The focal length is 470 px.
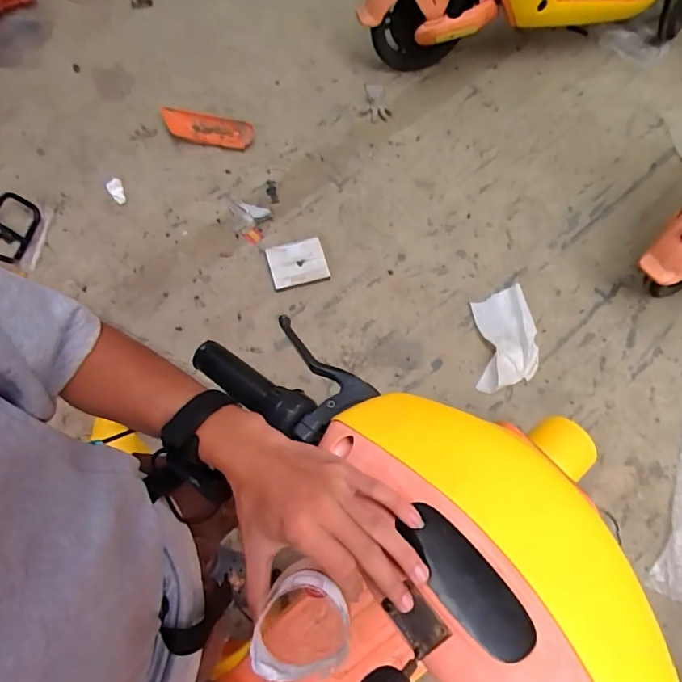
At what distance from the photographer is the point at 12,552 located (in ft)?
0.891

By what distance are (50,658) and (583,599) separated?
1.121 feet

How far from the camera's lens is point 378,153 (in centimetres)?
159.0

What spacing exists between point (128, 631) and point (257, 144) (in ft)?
4.964

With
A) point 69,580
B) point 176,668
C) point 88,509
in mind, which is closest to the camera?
point 69,580

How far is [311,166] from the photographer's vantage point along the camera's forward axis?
5.057 feet

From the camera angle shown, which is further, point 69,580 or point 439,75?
point 439,75

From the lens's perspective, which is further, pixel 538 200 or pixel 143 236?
pixel 538 200

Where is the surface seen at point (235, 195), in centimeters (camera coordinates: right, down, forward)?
(-34.4, -47.3, 152.4)

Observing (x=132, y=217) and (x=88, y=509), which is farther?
(x=132, y=217)

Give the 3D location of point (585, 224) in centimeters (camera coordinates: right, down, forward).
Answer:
(84.6, -40.4, 161.9)

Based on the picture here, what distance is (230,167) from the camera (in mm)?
1533

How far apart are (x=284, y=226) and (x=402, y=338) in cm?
52.7

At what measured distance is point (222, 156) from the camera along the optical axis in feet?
5.038

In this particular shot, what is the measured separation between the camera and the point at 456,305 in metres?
1.506

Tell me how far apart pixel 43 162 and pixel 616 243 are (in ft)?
6.361

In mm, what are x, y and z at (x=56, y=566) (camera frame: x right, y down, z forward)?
(-187, 148, 307)

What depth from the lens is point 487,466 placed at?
37.6 centimetres

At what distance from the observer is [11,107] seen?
1591 mm

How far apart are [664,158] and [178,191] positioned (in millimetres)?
1751

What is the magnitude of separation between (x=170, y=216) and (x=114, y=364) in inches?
48.73

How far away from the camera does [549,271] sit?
1.554 m

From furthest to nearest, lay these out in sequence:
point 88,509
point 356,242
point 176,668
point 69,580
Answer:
point 356,242 > point 176,668 > point 88,509 > point 69,580
